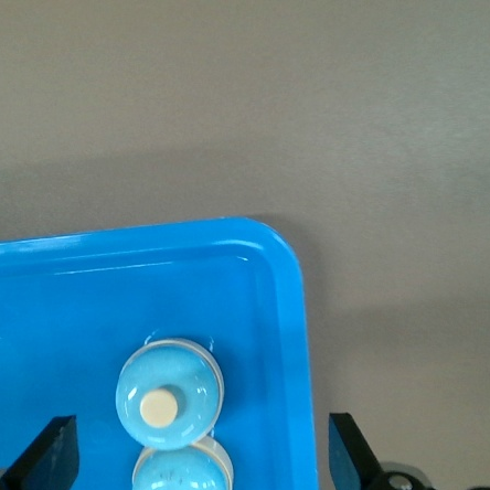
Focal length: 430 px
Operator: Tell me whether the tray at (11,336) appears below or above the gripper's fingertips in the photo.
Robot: above
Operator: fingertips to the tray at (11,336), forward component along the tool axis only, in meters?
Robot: 0.112 meters
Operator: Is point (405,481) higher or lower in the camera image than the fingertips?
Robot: lower
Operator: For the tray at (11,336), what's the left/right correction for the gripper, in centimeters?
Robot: left 12.9 centimeters
